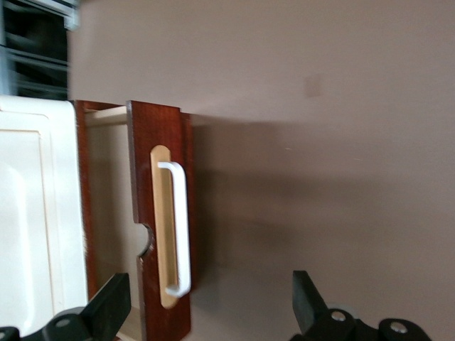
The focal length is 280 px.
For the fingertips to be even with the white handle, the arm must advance 17.1 cm.
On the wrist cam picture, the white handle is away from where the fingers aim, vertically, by 12.7 cm down.
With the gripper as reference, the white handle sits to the left.
